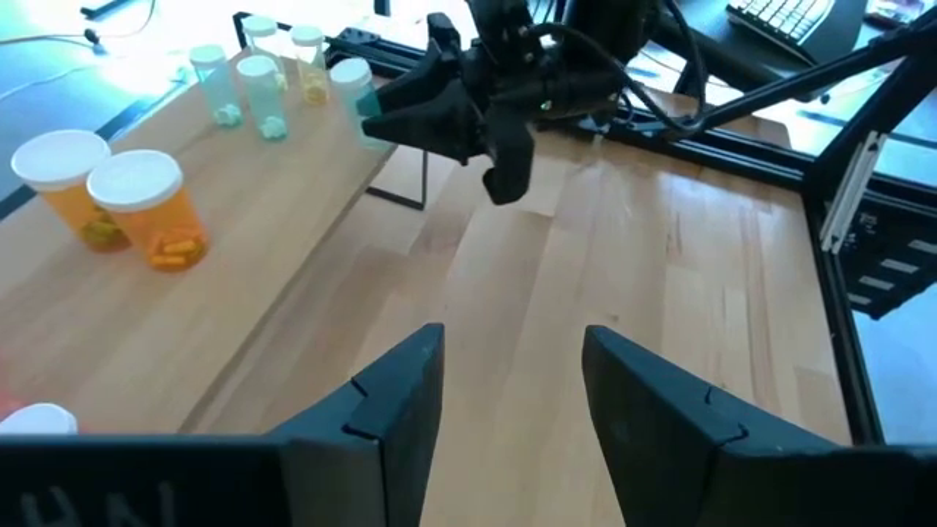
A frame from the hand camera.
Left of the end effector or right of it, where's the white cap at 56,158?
Left
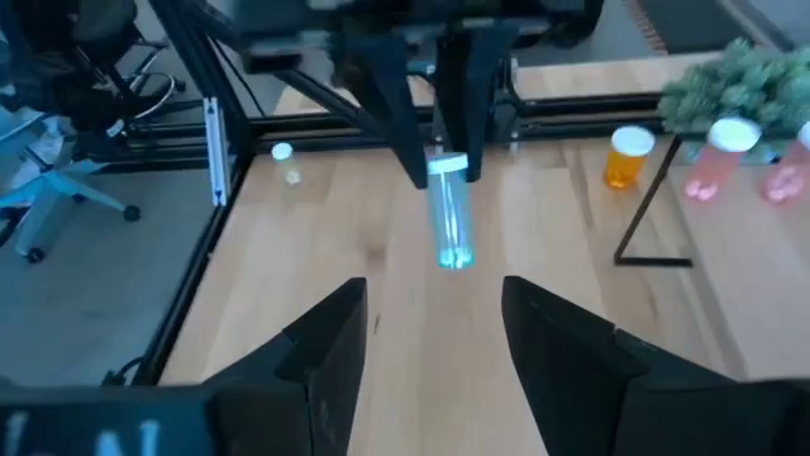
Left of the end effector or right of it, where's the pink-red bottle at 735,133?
Right
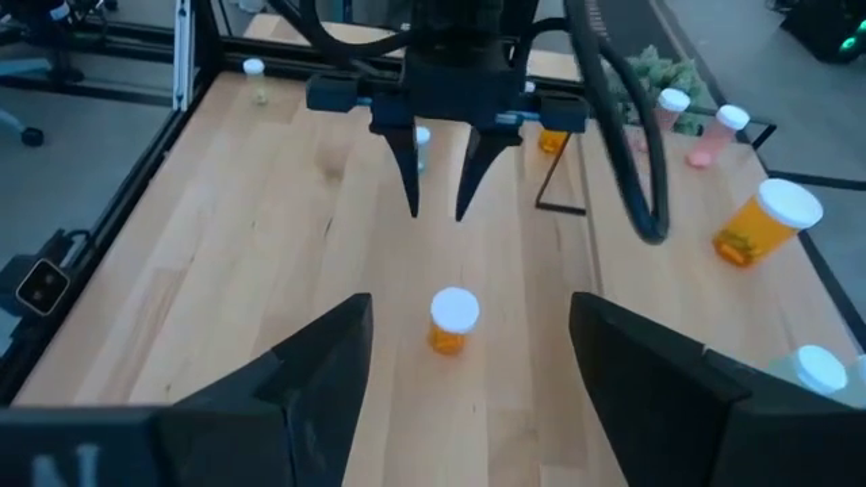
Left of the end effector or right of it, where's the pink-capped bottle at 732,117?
Right
